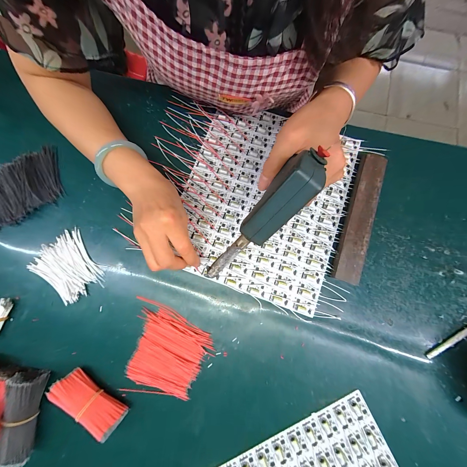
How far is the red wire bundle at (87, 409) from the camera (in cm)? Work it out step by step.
Opposite edges: (58, 380), (116, 428)
Real span ~ 9.3 cm
Span in the image = sqrt((116 - 58)**2 + (428 - 380)**2) = 75 px
Focal length ~ 200 px
Distance = focal length * real span / span in the image = 200 * 9.3 / 75 = 24.8 cm
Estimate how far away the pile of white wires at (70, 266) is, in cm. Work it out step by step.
Opposite edges: (42, 245), (78, 300)
Real span ~ 9.7 cm
Span in the image = sqrt((78 - 42)**2 + (300 - 245)**2) = 66 px
Distance = focal length * real span / span in the image = 200 * 9.7 / 66 = 29.4 cm
